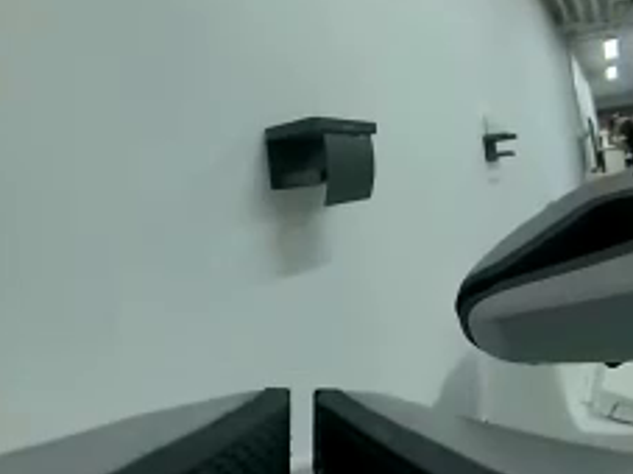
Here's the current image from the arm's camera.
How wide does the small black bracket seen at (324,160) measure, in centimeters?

Roughly 10.2cm

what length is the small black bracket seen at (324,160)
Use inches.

Roughly 7.0in

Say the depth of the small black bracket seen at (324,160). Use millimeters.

Roughly 608mm

